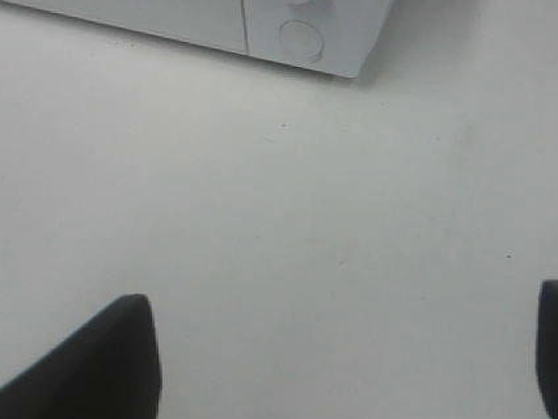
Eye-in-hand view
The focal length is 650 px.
am i left of the round button at [300, 41]
(yes/no) -> No.
What's the along-axis gap between the gripper tips and the round button at [300, 41] (mm)? Digits only. -> 394
